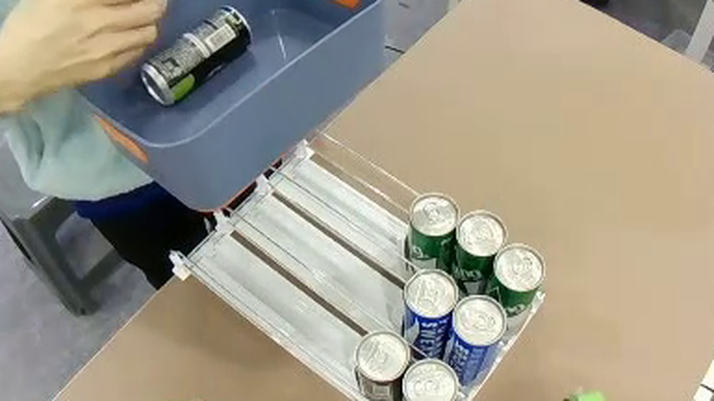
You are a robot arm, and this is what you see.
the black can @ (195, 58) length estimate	125 mm
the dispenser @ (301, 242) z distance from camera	821 mm
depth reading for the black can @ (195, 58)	643 mm
